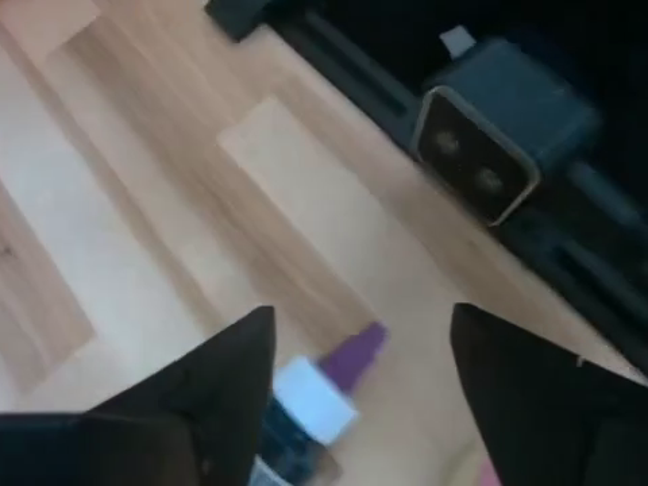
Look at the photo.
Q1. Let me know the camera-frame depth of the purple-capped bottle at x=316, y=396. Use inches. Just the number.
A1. 5.1

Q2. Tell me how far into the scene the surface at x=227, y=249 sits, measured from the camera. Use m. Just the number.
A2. 0.180

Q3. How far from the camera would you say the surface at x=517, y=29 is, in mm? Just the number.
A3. 200

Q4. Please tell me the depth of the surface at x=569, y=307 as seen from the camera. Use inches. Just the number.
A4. 6.2

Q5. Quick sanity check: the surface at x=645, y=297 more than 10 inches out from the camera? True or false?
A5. False

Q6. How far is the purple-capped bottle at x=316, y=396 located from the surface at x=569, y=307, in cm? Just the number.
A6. 9.9

